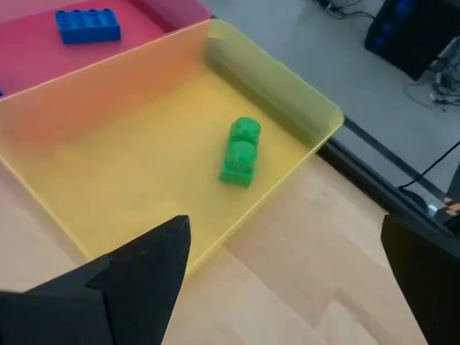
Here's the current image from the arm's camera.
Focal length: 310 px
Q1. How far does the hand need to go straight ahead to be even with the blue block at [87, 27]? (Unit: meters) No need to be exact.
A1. approx. 0.28m

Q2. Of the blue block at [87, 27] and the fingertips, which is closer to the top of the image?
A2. the blue block at [87, 27]

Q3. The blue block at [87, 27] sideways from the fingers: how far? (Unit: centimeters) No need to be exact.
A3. left by 20cm

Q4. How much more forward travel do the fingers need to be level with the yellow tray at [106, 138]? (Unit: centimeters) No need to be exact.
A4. approx. 20cm

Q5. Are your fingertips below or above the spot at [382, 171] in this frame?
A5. below

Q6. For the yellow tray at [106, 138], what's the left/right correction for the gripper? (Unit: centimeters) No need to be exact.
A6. left by 16cm

